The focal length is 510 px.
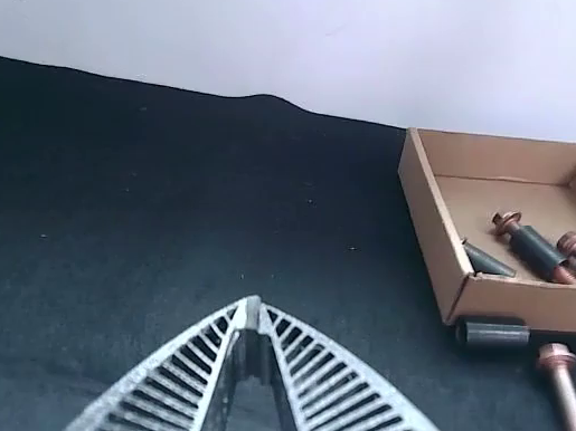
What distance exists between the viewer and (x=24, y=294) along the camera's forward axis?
0.26 meters

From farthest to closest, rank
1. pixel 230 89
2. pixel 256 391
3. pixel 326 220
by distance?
pixel 230 89, pixel 326 220, pixel 256 391

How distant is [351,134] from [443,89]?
0.276ft

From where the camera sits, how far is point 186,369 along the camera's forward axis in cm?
10.2

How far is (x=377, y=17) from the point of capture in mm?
389

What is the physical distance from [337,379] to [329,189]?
0.26 m

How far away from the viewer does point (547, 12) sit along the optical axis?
373mm

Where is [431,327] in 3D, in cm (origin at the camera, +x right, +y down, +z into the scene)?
(7.7, 6.0, 27.0)

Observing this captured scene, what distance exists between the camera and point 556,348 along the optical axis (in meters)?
0.26

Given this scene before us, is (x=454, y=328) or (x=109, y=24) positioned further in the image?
(x=109, y=24)

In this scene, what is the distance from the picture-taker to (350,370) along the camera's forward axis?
0.10 m

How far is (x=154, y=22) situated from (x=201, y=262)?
0.22m

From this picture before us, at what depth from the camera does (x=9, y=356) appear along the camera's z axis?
22.9 cm

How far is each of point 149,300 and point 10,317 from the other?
2.50 inches

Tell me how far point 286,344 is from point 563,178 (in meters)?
0.36

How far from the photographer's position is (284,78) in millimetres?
428

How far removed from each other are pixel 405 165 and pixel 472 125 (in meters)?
0.11

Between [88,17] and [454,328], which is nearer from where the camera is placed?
[454,328]

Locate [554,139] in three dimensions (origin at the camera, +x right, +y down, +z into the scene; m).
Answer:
(0.231, -0.066, 0.439)

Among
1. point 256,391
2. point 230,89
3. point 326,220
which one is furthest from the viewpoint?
point 230,89

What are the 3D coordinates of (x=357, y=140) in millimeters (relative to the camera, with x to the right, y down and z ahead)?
(57, -62, 416)

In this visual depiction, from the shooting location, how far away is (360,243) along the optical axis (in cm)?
31.5

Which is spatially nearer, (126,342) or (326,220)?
(126,342)
